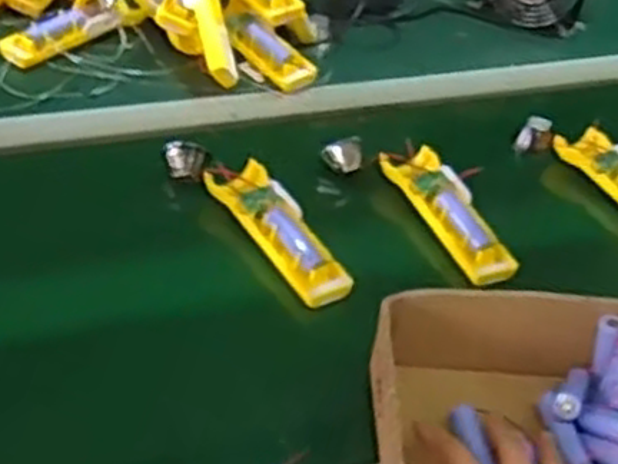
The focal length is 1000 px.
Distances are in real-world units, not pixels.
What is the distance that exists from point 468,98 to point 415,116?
5.8 centimetres

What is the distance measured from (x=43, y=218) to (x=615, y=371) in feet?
1.787

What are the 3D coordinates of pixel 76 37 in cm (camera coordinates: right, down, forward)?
(-23.8, -19.8, 100.9)

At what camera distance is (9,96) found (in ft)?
3.116

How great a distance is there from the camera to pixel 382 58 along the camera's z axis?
1146 mm

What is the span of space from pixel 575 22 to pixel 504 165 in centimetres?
30.0

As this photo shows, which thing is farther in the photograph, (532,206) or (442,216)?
(532,206)

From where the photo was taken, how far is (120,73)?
1.001m

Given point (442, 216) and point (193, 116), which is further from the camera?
point (193, 116)

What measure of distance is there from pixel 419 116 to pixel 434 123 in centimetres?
2.3

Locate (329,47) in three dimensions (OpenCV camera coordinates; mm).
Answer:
(23, -205, 1112)

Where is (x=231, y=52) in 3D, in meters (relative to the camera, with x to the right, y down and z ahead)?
(-0.079, -0.181, 1.003)

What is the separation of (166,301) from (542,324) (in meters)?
0.287

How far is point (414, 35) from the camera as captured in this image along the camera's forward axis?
45.95 inches

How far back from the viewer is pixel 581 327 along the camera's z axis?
0.716 meters

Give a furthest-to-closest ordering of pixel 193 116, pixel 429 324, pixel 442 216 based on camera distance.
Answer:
pixel 193 116 → pixel 442 216 → pixel 429 324

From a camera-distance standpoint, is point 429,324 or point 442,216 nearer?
point 429,324

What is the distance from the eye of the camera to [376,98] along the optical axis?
1015 millimetres

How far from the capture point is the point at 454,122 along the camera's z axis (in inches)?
41.27

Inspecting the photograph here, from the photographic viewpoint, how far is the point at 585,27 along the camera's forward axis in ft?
3.966

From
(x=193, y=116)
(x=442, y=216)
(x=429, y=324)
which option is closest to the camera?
(x=429, y=324)

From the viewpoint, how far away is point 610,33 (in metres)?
1.212

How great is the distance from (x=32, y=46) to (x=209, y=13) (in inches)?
7.10
